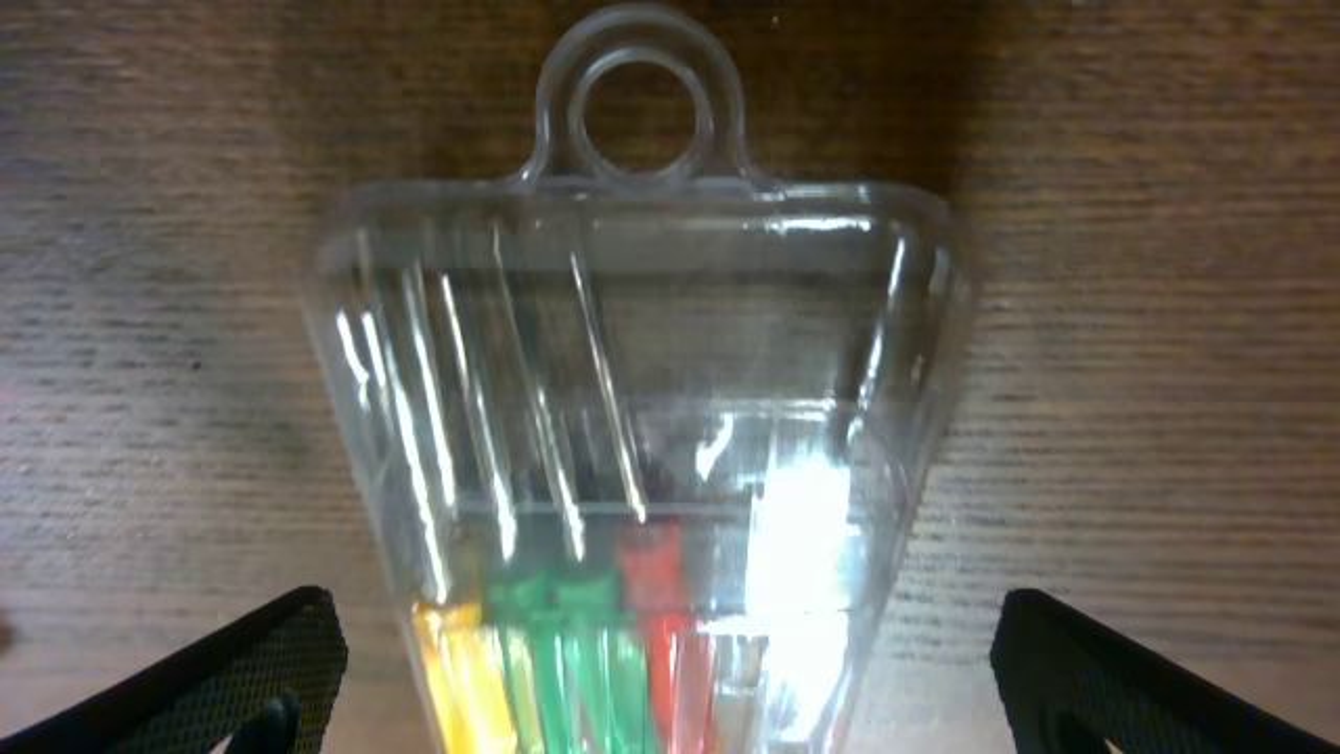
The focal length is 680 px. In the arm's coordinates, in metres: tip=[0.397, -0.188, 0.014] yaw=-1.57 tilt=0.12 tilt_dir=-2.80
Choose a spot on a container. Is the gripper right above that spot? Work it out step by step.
Container: at (639, 352)
Where the gripper would land: (659, 540)
Offset right in the picture ≈ -0.003 m
Offset up in the picture ≈ 0.032 m
Picture right, in the arm's axes = (cos(yaw), sin(yaw)) = (cos(-1.57), sin(-1.57)) = (0.001, -1.000)
Picture up, in the arm's axes = (-sin(yaw), cos(yaw)) = (1.000, 0.001)
Move = offset right × picture right + offset up × picture up = -0.003 × (0.001, -1.000) + 0.032 × (1.000, 0.001) = (0.032, 0.003) m
Target = tip + move = (0.397, -0.188) + (0.032, 0.003) = (0.429, -0.185) m
Length of the move = √(0.032² + 0.003²) = 0.032 m
Lined up (within 0.02 m)? 0.032 ≥ 0.02, so no
